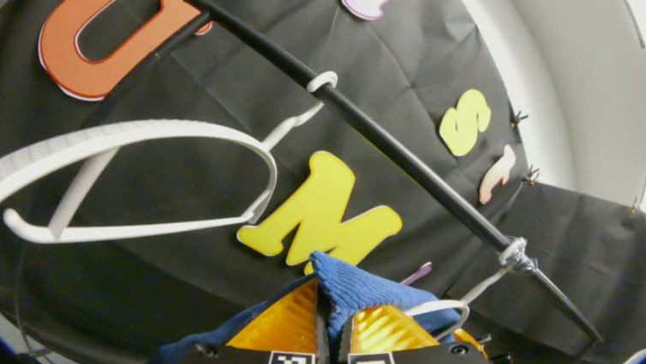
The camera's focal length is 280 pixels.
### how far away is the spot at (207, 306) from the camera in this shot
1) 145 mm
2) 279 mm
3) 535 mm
3) 535 mm

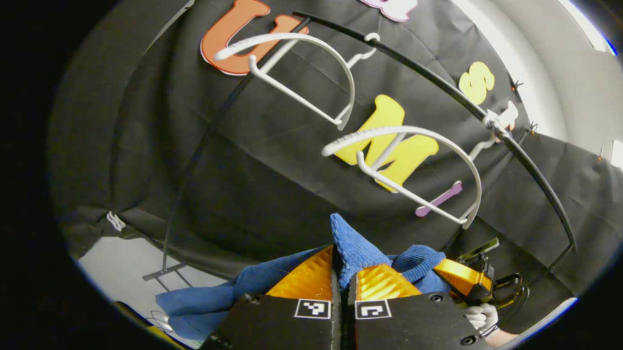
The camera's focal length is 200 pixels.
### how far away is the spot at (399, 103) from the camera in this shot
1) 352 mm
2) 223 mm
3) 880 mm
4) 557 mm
4) 557 mm

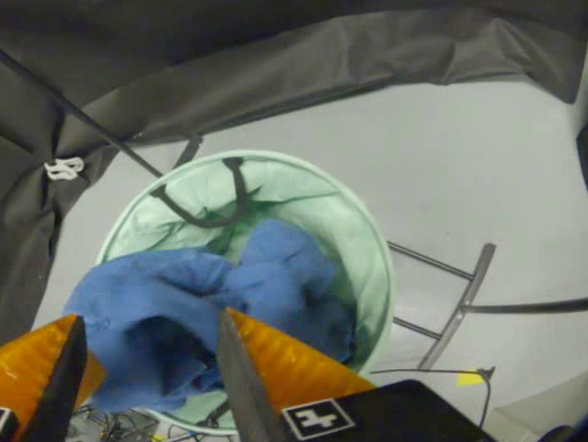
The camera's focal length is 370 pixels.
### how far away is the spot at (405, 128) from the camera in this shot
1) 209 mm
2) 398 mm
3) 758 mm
3) 758 mm

